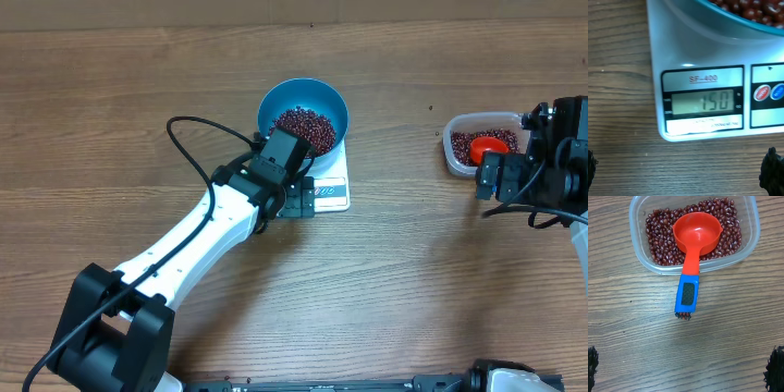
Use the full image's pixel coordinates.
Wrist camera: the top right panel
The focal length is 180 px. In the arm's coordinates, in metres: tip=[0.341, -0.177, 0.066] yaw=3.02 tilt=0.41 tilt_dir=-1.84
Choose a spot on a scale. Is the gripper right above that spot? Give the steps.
Scale: at (669, 49)
Going straight down, the gripper lands at: (676, 133)
Gap right in the picture ≈ -0.006 m
Gap up in the picture ≈ 0.071 m
Picture right, in the arm's axes = (cos(yaw), sin(yaw)) = (cos(3.02), sin(3.02)) = (-0.993, 0.121)
Picture up, in the arm's axes = (-sin(yaw), cos(yaw)) = (-0.121, -0.993)
Move = gap right * picture right + gap up * picture up = -0.006 * (-0.993, 0.121) + 0.071 * (-0.121, -0.993) = (-0.003, -0.071) m
New position = tip + move = (0.341, -0.177) + (-0.003, -0.071) = (0.338, -0.248) m
Length of the move = sqrt((-0.003)^2 + (-0.071)^2) = 0.071 m
Lined up (within 0.02 m)? 0.071 >= 0.02, so no
